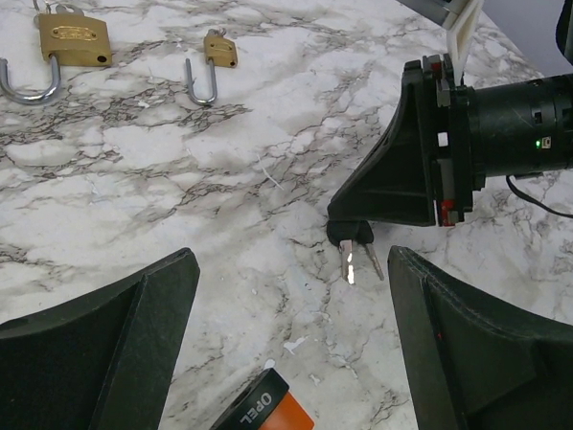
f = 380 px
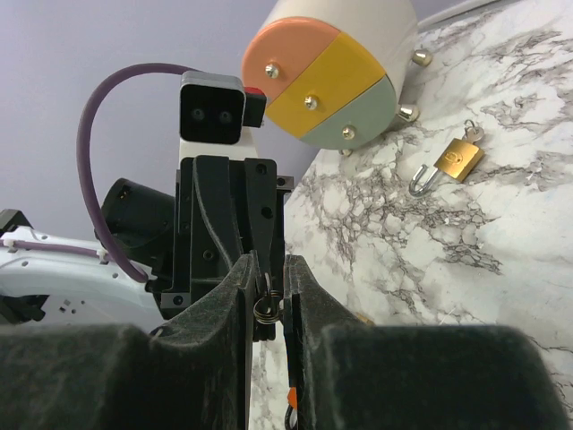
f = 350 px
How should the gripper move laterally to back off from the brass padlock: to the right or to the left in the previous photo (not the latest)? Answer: right
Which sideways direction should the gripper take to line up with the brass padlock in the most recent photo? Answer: right
